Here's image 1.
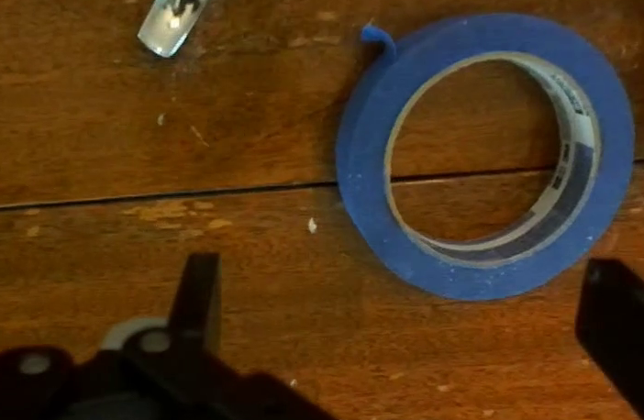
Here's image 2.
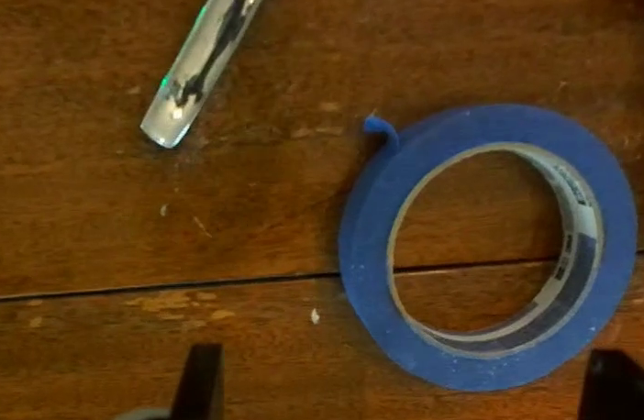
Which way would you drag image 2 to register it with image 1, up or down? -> up
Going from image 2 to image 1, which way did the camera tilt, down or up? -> down
